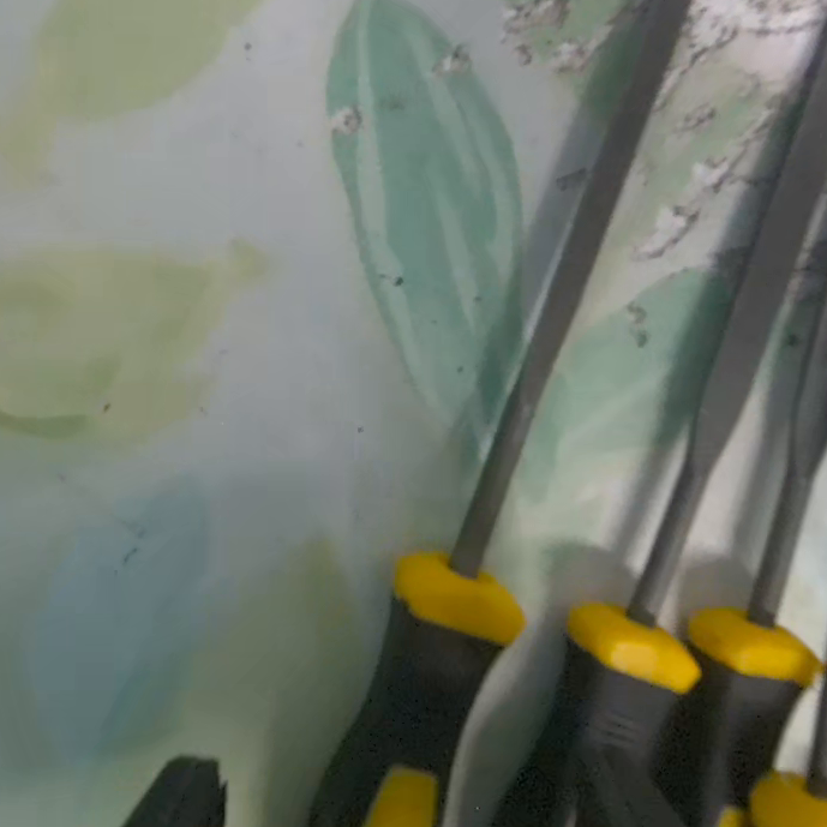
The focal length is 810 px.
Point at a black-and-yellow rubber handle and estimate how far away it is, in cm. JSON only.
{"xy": [377, 810], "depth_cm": 10.3}
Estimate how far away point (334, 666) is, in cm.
10.5
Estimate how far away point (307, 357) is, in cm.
10.0
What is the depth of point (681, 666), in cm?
10.8
